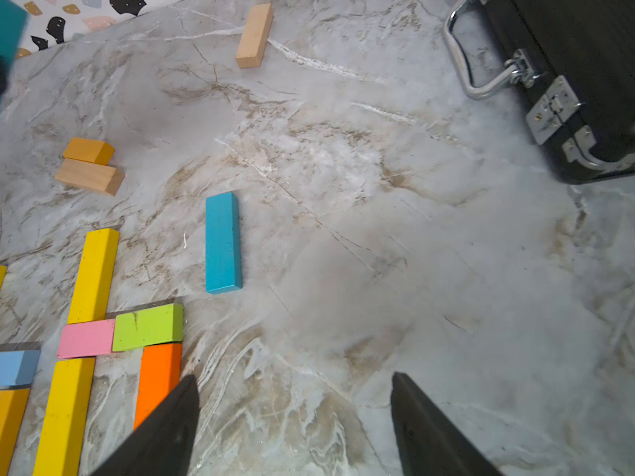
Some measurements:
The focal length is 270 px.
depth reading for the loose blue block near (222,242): 9.5 inches
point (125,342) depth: 8.7 inches
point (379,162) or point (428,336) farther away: Point (379,162)
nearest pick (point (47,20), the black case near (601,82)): The black case near (601,82)
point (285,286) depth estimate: 9.2 inches
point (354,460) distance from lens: 7.3 inches
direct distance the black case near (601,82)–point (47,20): 29.7 inches
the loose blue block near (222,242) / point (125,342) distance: 4.6 inches
